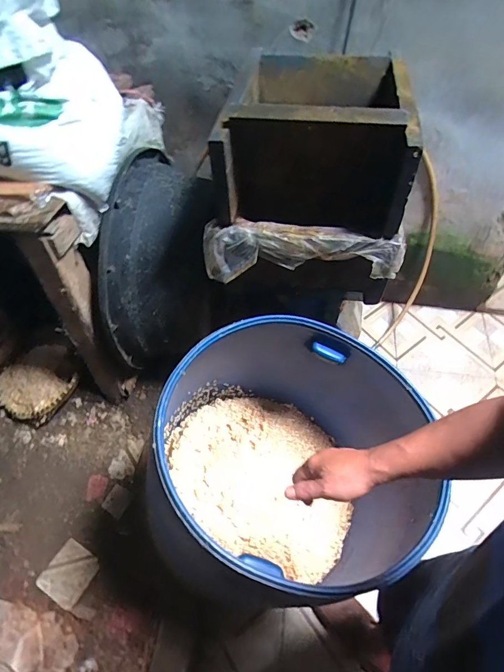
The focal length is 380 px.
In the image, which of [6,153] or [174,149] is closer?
[6,153]

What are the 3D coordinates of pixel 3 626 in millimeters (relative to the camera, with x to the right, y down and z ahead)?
(-674, 787, 1038)

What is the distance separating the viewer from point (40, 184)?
2.752 feet

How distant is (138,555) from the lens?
1.187 metres

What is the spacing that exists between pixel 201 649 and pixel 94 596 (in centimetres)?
34.5

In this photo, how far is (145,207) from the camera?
3.422 feet

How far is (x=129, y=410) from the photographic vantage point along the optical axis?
140.5 centimetres

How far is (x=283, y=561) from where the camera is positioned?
100.1cm

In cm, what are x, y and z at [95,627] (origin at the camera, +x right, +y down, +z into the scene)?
(-42.5, 79.3, 104.2)

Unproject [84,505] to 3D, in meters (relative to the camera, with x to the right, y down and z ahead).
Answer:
(-0.541, 0.547, 1.237)

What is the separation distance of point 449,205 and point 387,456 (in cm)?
116.4

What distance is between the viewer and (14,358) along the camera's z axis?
160.7 cm

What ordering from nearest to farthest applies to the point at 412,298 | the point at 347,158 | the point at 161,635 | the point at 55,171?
the point at 347,158 → the point at 55,171 → the point at 161,635 → the point at 412,298

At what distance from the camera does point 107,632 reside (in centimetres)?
103.3

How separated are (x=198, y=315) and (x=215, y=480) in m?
0.472

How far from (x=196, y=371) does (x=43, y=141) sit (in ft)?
2.052

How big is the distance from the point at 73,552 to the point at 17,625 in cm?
20.2

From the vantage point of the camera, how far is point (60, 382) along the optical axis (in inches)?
54.63

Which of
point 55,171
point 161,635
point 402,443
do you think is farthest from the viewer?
point 161,635

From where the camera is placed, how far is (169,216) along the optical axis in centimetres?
107.5

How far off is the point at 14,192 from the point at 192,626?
49.55 inches

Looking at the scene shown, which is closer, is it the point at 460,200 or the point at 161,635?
the point at 161,635

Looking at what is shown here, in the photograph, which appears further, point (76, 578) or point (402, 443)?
point (76, 578)
